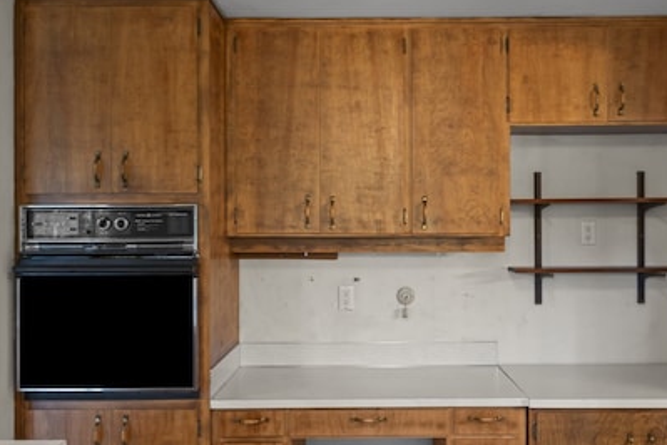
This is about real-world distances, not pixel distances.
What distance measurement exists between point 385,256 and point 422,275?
198mm

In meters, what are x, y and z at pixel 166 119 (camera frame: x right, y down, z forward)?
(-0.64, -0.40, 2.51)

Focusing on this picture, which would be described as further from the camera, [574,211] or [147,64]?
[574,211]

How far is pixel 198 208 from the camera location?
250 cm

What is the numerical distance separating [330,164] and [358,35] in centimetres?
56

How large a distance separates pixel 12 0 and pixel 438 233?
74.8 inches

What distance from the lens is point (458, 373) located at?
9.38 feet

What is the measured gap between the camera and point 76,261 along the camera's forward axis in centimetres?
247

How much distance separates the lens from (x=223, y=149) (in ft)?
8.97

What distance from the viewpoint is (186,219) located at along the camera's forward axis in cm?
249

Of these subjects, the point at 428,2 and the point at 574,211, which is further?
the point at 574,211

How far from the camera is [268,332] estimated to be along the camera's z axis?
3089mm

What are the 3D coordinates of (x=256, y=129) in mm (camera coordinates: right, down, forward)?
(-324, -395, 2760)

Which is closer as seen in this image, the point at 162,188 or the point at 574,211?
the point at 162,188

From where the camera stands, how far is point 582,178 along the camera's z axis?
9.83 feet

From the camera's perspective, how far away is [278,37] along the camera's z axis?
9.07 ft

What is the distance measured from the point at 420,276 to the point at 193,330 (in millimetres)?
1136

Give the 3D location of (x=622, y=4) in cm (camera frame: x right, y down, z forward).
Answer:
(117, -88, 254)

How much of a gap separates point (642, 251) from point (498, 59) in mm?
1142

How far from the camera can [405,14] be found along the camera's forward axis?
2.68 meters

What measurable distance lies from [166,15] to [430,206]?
130 cm
